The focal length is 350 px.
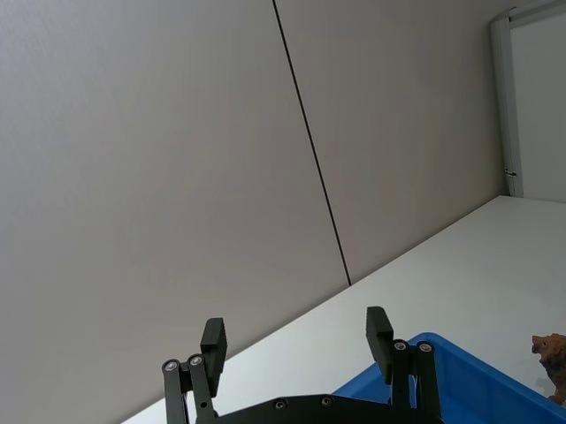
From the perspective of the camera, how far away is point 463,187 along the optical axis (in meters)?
0.704

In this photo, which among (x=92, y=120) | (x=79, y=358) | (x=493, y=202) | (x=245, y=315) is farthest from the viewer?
(x=493, y=202)

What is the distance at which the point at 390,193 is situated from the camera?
618mm

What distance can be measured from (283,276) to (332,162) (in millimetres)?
195

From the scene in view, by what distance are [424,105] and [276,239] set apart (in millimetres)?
366

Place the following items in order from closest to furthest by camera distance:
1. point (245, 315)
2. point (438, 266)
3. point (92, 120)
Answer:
point (92, 120), point (245, 315), point (438, 266)

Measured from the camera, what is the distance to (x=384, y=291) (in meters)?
0.554

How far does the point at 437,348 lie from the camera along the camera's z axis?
13.32 inches

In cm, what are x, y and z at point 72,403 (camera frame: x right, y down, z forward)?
(-26.1, 24.3, 42.6)

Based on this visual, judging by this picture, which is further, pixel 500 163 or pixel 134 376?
pixel 500 163

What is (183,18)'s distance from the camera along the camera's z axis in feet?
1.402

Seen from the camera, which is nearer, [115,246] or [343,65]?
[115,246]

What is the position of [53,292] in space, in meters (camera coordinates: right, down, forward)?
(-0.269, 0.100, 0.402)

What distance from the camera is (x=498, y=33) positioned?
2.122 ft

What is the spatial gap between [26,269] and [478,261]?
62.4 centimetres

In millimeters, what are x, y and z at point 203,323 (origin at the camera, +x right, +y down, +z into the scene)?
(-114, 165, 491)

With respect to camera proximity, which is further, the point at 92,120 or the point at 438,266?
the point at 438,266

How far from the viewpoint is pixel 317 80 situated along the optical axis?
1.713 ft

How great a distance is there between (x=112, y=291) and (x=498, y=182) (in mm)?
767

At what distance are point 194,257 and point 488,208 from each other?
1.960ft

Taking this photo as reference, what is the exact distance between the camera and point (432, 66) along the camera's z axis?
0.620 meters

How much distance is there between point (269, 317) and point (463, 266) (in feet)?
1.054

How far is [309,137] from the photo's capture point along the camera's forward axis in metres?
0.528
